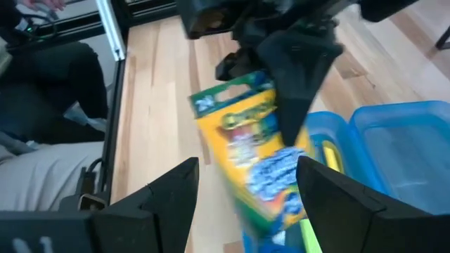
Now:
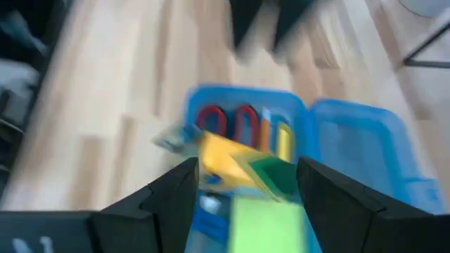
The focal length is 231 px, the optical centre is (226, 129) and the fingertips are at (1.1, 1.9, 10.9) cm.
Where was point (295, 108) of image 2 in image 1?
[336, 124]
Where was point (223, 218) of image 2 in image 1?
[296, 248]
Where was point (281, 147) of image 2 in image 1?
[330, 164]
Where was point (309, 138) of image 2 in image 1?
[357, 149]
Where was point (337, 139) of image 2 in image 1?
[388, 142]
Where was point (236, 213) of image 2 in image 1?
[307, 240]
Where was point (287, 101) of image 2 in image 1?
[326, 120]
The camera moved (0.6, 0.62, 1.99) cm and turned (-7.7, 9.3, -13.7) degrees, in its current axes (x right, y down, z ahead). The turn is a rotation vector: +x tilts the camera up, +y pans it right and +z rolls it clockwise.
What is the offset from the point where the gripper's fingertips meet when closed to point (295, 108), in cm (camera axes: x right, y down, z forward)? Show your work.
Same point in image 1: (336, 124)
Lens distortion: small
With the camera's turn undone = (336, 124) rotated by (7.7, -9.3, 13.7) degrees = (295, 115)
Shift in y = 115 - 108 = 7 px, too small to triangulate
Depth by eye: about 29.0 cm
Right of the camera = (x - centre x) * depth / focal length = (295 - 226) * 29.0 / 231 = 8.7 cm
Down from the camera = (y - centre y) * depth / focal length = (108 - 129) * 29.0 / 231 = -2.6 cm
Offset = (right, down, depth) - fingertips = (8.7, -2.6, 29.0) - (1.1, 1.9, 10.9) = (7.6, -4.5, 18.1) cm
Between the fingers? no
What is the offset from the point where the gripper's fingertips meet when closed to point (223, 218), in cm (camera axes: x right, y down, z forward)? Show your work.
Same point in image 1: (296, 248)
Lens distortion: small
With the camera's turn undone = (296, 248) rotated by (7.7, -9.3, 13.7) degrees = (230, 216)
Shift in x = 230 - 223 = 7 px, too small to triangulate
Depth by eye: about 23.2 cm
Right of the camera: about -0.3 cm
Down from the camera: about 9.1 cm
Offset = (right, down, depth) - fingertips = (-0.3, 9.1, 23.2) - (1.1, 1.9, 10.9) = (-1.4, 7.2, 12.3) cm
Between the fingers? no
